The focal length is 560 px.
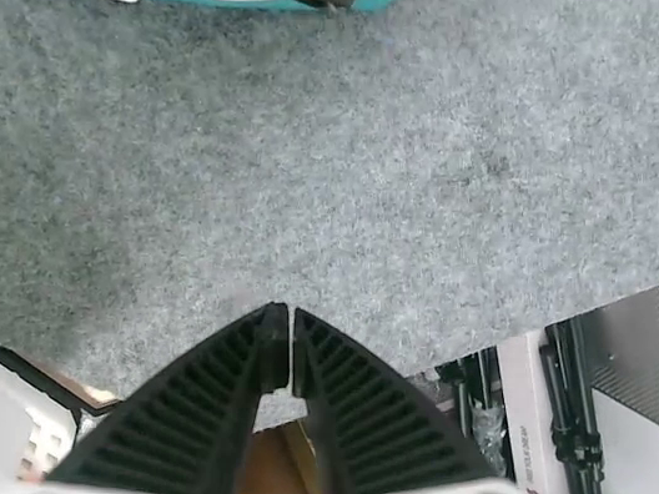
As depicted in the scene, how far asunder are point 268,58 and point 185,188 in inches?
2.76

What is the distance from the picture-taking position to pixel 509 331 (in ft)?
1.084

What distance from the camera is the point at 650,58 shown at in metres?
0.312

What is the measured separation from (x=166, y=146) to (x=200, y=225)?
0.127 feet

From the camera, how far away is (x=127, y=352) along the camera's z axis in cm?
26.5

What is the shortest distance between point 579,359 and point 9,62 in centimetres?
110.0

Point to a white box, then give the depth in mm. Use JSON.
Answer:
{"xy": [526, 401], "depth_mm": 1162}

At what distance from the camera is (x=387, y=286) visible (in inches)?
11.77

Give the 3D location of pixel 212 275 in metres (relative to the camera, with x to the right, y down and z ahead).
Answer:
(-0.056, 0.013, 0.268)

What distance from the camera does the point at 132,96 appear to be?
238 millimetres

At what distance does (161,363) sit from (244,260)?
0.063m

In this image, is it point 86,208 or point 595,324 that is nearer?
point 86,208

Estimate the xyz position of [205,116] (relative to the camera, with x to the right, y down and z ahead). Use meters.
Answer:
(-0.055, -0.058, 0.249)

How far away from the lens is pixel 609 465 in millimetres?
1145

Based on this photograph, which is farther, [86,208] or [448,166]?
[448,166]

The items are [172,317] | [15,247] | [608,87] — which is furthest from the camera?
[608,87]

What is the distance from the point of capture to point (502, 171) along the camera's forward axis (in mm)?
302

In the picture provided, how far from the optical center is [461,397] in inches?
47.94
